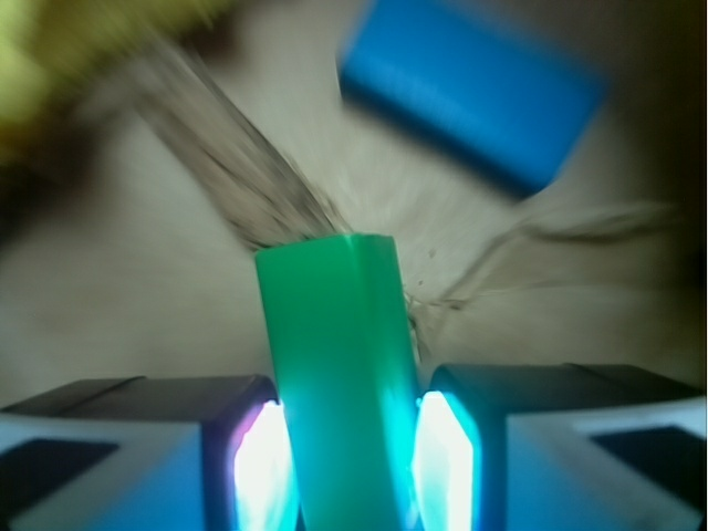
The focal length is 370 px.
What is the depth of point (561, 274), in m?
0.099
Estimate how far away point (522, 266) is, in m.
0.100
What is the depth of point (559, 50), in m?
0.094
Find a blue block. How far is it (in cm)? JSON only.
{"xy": [470, 89], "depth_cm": 8.7}
